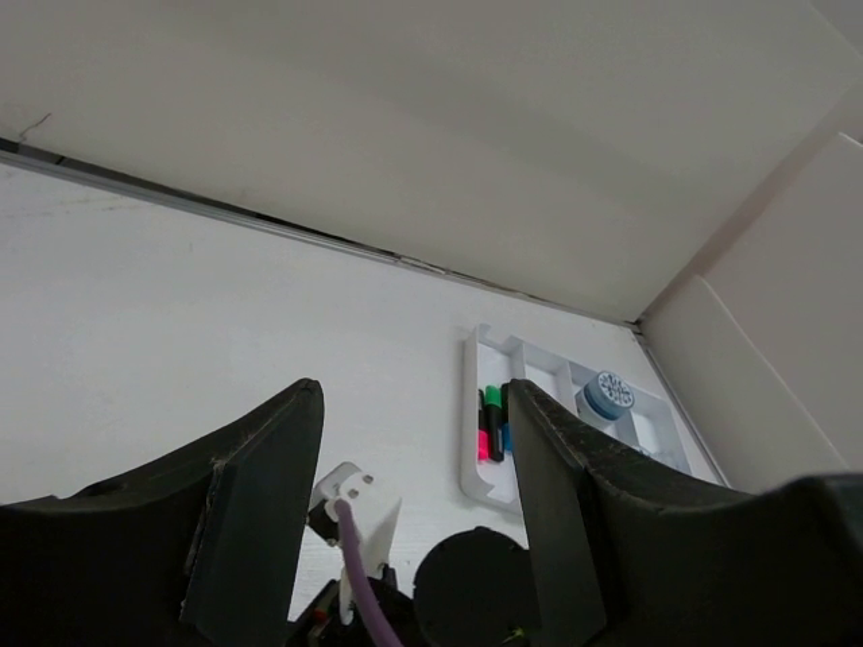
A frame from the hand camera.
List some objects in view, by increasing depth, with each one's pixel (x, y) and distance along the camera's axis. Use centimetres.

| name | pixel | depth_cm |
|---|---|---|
| pink marker | [483, 437] | 62.9 |
| green marker | [494, 414] | 66.1 |
| white plastic tray | [490, 356] | 76.2 |

